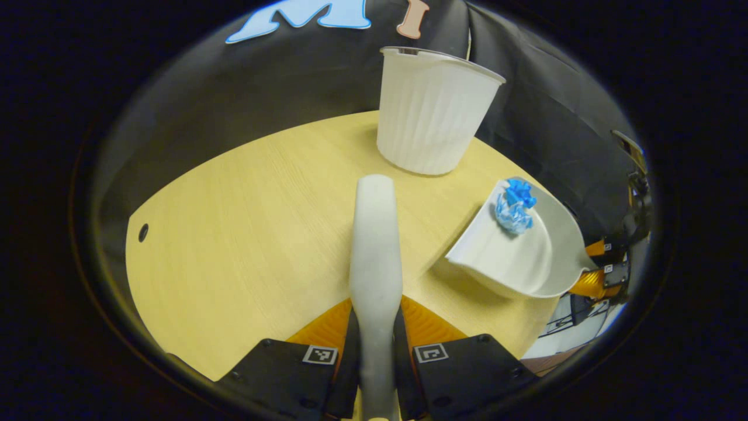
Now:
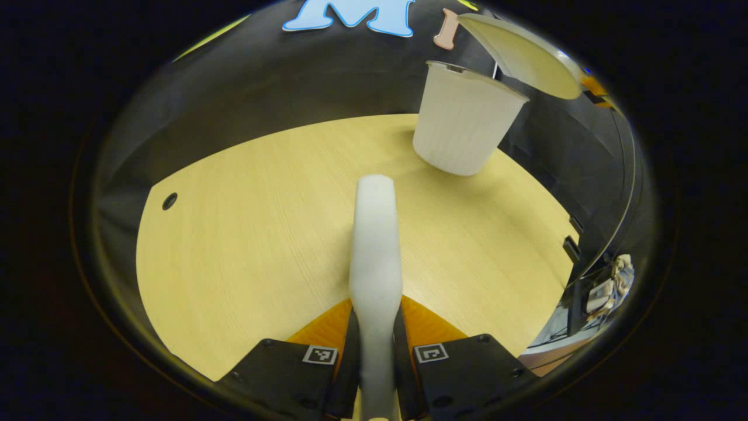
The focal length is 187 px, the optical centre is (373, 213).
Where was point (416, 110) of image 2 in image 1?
[376, 105]
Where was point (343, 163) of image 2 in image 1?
[298, 175]
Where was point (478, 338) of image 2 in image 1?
on the gripper
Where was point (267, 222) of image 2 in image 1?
[224, 252]
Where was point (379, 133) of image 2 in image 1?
[340, 136]
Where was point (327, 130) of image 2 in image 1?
[284, 139]
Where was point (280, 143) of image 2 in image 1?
[236, 160]
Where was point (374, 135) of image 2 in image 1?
[334, 138]
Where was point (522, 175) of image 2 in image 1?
[506, 164]
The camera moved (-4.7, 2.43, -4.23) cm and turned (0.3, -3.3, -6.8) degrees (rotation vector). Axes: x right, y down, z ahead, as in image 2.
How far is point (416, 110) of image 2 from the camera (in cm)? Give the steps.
Same point in image 1: (376, 105)
Lens distortion: too large to triangulate
Depth ~ 55.7 cm
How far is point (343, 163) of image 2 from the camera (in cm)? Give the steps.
Same point in image 1: (298, 175)
Lens distortion: too large to triangulate
Depth ~ 35.6 cm
